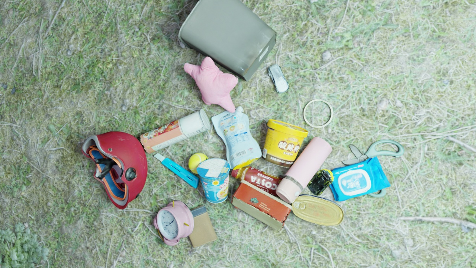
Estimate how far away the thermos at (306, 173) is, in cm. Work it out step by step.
Opposite edges: (324, 140), (282, 199)
True size parallel to the image plane ≈ 20.6 cm
Apparent size = √((324 − 282)² + (199 − 140)²) = 72 px
Focal length ≈ 340 px
Distance = focal length × true size / apparent size = 340 × 20.6 / 72 = 97.3 cm
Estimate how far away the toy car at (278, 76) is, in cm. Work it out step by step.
Opposite edges: (271, 65), (284, 92)
True size parallel to the image plane ≈ 8.9 cm
Apparent size = √((284 − 271)² + (92 − 65)²) = 30 px
Distance = focal length × true size / apparent size = 340 × 8.9 / 30 = 100.9 cm
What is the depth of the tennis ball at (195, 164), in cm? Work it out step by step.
Opposite edges: (204, 154), (191, 172)
True size parallel to the image plane ≈ 6.9 cm
Apparent size = √((204 − 191)² + (172 − 154)²) = 22 px
Distance = focal length × true size / apparent size = 340 × 6.9 / 22 = 106.6 cm
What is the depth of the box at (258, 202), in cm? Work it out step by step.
Opposite edges: (235, 190), (286, 219)
True size parallel to the image plane ≈ 16.9 cm
Apparent size = √((286 − 235)² + (219 − 190)²) = 59 px
Distance = focal length × true size / apparent size = 340 × 16.9 / 59 = 97.4 cm
